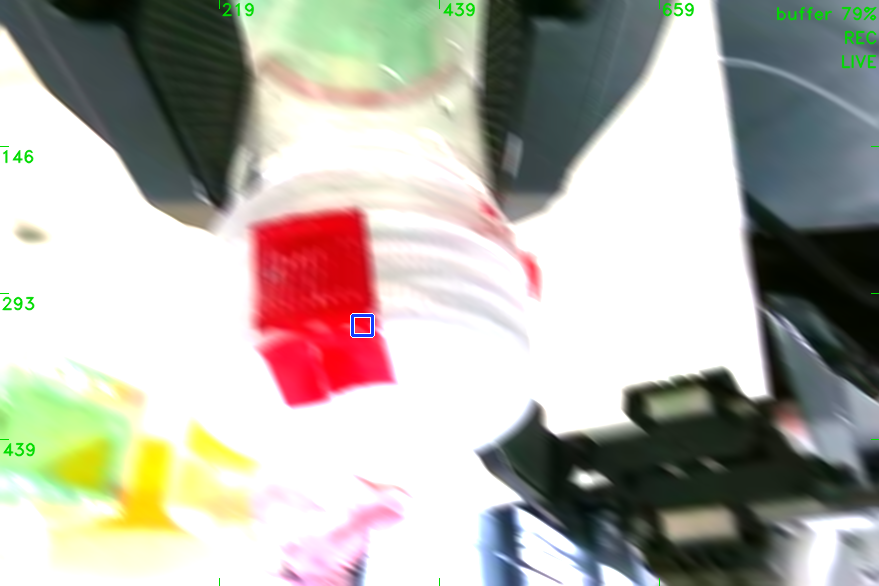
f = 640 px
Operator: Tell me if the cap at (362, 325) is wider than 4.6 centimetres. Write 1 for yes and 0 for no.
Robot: 0
